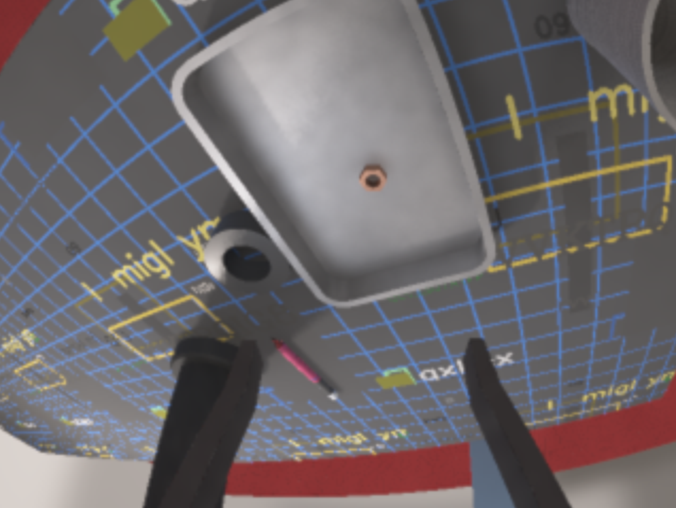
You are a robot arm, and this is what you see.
sensor-to-nut located at (373,183) distance = 8.2 inches
the tray located at (339,122) depth value = 7.4 inches
further back: the point at (555,324) or the pen located at (305,368) = The pen located at (305,368)
more distant of the point at (575,113) / the point at (602,226) = The point at (602,226)
camera range to the point at (162,296) = 11.8 inches
